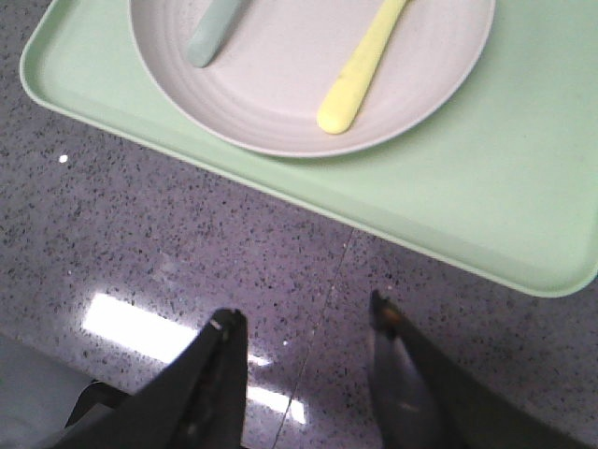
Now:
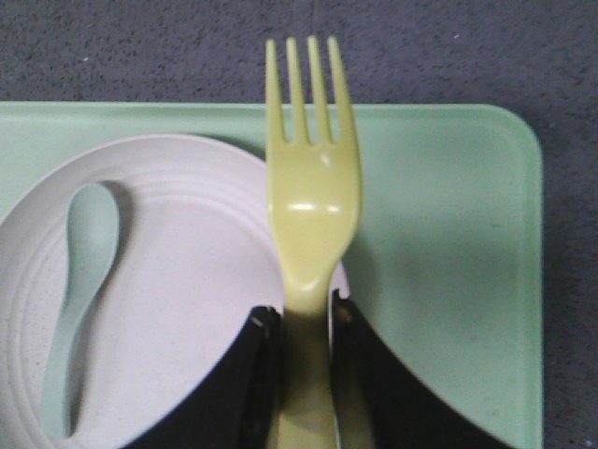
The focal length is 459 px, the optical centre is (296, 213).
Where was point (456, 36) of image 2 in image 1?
out of view
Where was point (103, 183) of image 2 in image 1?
out of view
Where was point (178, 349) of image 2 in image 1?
[313, 30]
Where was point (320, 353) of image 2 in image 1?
moved
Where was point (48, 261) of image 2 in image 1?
out of view
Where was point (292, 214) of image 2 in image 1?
out of view
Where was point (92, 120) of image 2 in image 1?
out of view
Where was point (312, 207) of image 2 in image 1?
out of view
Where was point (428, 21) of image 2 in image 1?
out of view
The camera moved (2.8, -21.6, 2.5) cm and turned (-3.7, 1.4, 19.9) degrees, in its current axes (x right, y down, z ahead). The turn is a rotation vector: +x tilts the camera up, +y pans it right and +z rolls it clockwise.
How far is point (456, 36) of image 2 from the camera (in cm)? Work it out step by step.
Match in image 1: out of view, so can't triangulate
Depth by eye: about 28.8 cm
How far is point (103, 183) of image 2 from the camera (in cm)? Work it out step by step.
Match in image 1: out of view, so can't triangulate
Depth by eye: about 29.3 cm
